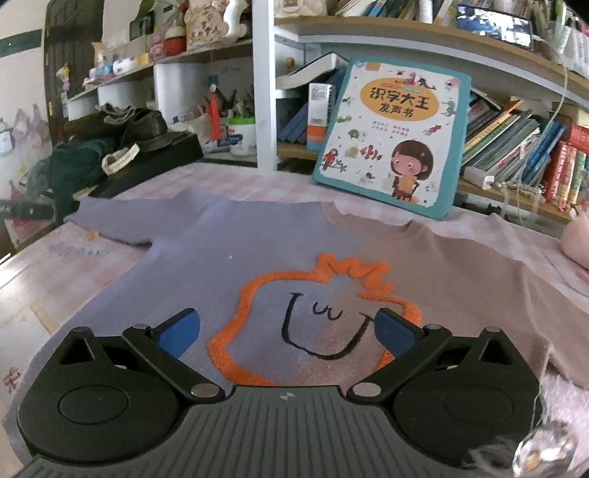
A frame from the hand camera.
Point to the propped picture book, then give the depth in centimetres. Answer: x=397, y=136, 41.0 cm
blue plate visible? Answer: no
